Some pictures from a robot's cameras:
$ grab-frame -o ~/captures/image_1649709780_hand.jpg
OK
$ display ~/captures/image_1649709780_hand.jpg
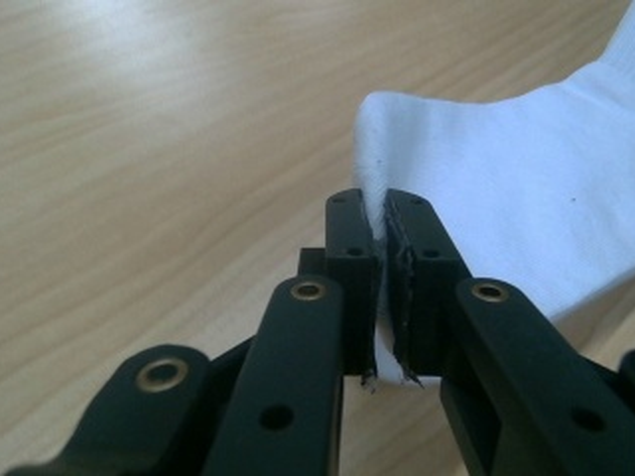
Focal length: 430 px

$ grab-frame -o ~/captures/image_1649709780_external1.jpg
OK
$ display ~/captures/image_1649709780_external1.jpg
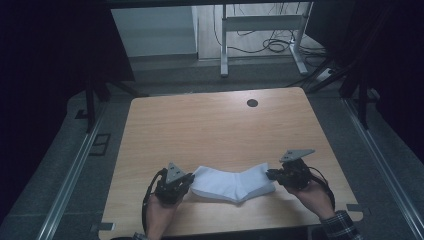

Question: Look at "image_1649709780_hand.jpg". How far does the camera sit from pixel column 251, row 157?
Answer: 8.3 in.

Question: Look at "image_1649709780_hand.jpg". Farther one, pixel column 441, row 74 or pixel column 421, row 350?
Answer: Pixel column 441, row 74.

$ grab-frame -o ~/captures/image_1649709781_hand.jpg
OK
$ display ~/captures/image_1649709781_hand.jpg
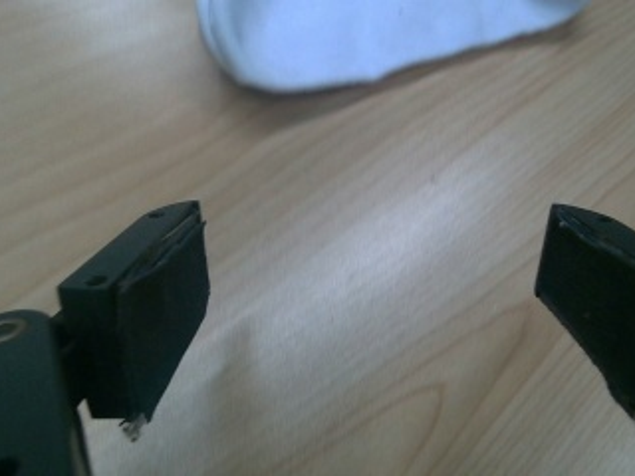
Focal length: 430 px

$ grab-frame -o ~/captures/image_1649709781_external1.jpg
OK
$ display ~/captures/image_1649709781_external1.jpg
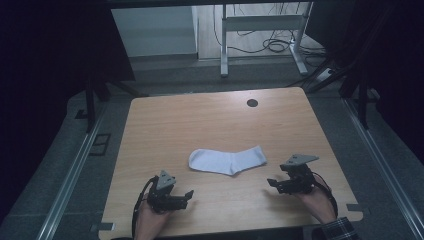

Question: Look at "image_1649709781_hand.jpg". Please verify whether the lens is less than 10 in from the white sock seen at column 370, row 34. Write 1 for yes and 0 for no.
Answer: 1

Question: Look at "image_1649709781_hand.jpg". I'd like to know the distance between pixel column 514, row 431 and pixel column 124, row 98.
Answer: 7.0 in.

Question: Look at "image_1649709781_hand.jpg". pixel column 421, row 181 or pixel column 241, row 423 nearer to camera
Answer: Pixel column 241, row 423.

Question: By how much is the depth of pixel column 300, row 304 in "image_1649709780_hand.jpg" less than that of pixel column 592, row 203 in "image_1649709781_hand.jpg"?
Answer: 3.1 in.

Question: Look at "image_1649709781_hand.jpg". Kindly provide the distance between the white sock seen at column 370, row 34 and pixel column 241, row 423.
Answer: 6.2 in.

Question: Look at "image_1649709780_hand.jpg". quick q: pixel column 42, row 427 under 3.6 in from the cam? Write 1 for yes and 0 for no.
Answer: 0

